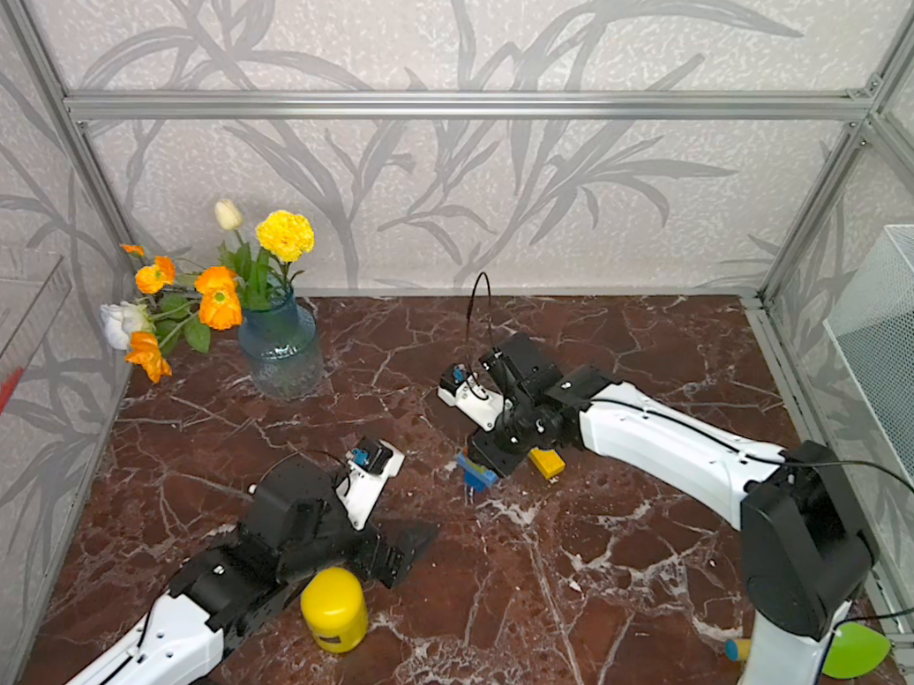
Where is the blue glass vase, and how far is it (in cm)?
(283, 353), 99.3 cm
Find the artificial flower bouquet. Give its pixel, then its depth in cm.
(172, 304), 83.8 cm
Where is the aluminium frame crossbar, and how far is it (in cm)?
(806, 106), 95.5 cm
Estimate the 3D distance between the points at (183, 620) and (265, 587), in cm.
7.1
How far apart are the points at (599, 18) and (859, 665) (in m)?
0.909
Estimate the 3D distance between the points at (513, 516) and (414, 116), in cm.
62.5
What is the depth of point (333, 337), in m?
1.172
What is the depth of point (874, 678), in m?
0.810
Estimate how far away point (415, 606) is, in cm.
86.5
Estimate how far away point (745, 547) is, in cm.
50.3
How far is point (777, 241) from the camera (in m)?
1.188
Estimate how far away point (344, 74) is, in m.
0.947
